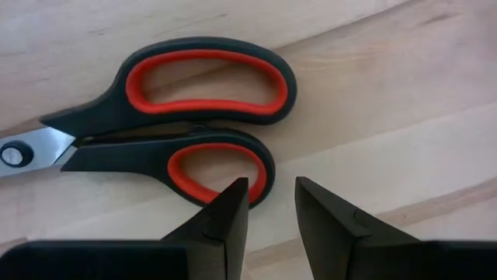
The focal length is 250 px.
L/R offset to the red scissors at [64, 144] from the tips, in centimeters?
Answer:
Left by 9.2 cm.
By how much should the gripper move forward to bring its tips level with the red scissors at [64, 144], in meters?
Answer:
0.006 m.
